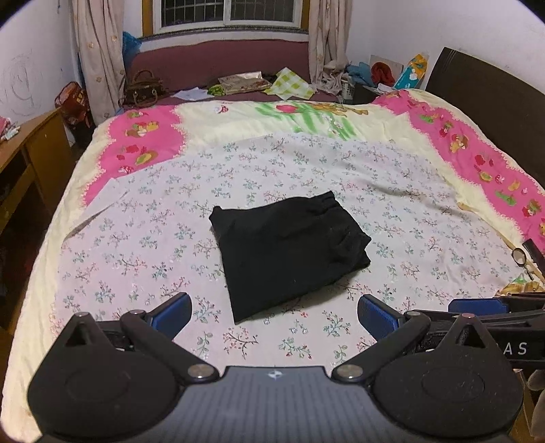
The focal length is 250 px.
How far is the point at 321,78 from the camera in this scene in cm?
189.7

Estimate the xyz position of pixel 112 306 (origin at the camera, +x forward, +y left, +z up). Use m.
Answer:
(0.366, 0.282, -0.125)

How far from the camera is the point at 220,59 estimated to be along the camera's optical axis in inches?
64.67

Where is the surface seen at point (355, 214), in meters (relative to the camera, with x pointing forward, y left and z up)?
(0.579, -0.194, 0.048)

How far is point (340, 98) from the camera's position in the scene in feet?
6.210

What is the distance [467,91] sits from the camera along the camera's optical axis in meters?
0.989

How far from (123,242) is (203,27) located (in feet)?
6.900

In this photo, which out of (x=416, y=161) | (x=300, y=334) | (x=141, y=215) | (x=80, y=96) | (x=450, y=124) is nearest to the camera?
(x=300, y=334)

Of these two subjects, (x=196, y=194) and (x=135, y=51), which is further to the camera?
(x=135, y=51)

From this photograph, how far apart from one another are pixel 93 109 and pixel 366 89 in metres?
2.158

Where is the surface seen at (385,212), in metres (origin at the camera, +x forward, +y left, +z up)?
(0.595, -0.281, 0.057)

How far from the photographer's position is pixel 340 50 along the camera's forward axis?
5.611 feet

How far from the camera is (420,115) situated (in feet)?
3.365

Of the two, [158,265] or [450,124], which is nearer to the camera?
[158,265]

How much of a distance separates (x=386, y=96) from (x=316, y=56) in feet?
3.048

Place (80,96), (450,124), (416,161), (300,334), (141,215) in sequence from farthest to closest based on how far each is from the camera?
1. (80,96)
2. (450,124)
3. (416,161)
4. (141,215)
5. (300,334)

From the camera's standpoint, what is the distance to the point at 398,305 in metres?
0.413

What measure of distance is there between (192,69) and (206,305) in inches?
77.64

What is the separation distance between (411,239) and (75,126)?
7.753 feet

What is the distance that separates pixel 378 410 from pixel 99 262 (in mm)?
535

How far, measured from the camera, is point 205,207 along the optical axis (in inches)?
21.75

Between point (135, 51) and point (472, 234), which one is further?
point (135, 51)

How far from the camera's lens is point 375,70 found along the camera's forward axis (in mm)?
1574
